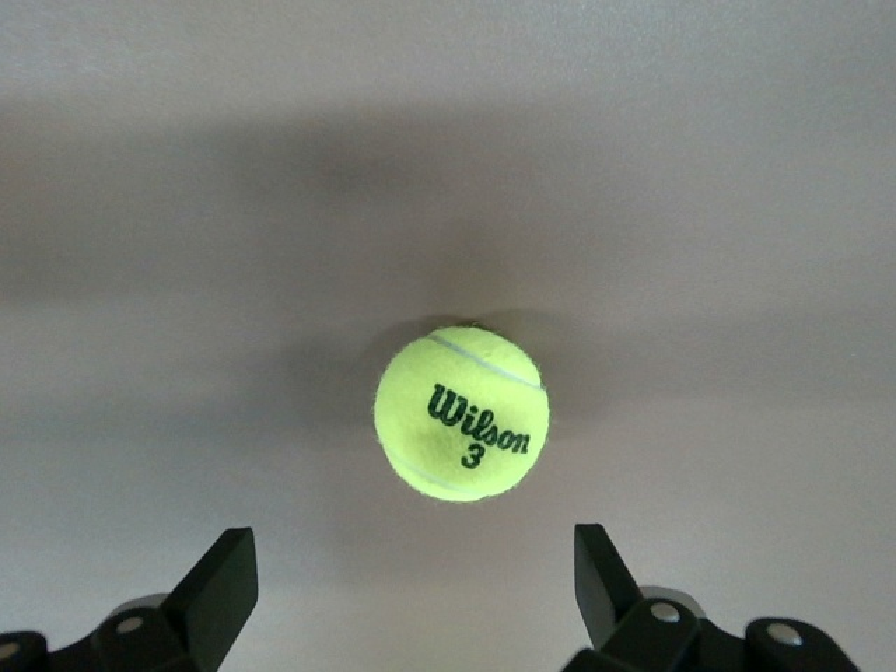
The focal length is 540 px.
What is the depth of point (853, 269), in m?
0.207
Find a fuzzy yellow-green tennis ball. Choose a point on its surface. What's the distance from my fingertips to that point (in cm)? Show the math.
Where the fingertips would meet: pixel (415, 535), depth ~ 16.4 cm
Fuzzy yellow-green tennis ball: pixel (462, 413), depth ~ 19.1 cm
Ahead = object depth - fingertip depth = 19.1 - 16.4 = 2.7 cm
Right of the fingertips ~ 1.5 cm
Down from the fingertips ~ -3.3 cm
Total distance = sqrt(ahead**2 + right**2 + down**2) = sqrt(2.7**2 + 1.5**2 + (-3.3)**2) = 4.5 cm
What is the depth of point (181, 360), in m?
0.255
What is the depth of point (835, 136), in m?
0.186
